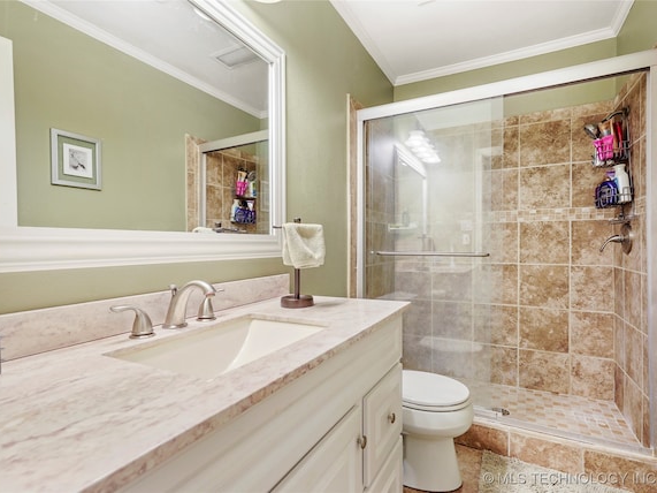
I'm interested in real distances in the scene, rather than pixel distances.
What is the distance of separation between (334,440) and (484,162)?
183 centimetres

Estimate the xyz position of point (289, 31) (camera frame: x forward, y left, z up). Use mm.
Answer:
(1602, 180, 991)

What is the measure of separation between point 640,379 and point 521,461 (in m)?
0.73

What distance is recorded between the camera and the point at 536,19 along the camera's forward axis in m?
2.16

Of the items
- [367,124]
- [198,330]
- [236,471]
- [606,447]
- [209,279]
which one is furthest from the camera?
[367,124]

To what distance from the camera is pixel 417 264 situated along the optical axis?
2.32 m

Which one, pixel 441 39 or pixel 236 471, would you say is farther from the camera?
pixel 441 39

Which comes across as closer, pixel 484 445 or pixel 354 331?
pixel 354 331

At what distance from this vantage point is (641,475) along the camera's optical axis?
5.00 feet

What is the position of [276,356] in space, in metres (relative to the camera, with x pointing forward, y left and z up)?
(0.69, 0.10, -0.22)

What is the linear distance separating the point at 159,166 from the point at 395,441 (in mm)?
1156

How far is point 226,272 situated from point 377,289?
1.32m

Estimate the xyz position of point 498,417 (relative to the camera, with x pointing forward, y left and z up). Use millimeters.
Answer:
(1898, -928, -932)

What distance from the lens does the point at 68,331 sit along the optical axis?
0.77 m

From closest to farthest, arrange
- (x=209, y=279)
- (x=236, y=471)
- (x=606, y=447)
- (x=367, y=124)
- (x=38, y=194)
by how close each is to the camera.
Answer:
(x=236, y=471) → (x=38, y=194) → (x=209, y=279) → (x=606, y=447) → (x=367, y=124)

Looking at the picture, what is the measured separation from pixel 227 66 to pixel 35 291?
96 centimetres

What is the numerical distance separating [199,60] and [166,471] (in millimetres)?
1167

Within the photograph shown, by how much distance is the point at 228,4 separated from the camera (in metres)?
1.25

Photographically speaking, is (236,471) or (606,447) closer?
(236,471)

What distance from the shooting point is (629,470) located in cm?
154

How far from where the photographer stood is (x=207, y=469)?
468 mm

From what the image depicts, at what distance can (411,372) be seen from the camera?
187 cm

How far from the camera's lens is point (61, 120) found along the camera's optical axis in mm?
771
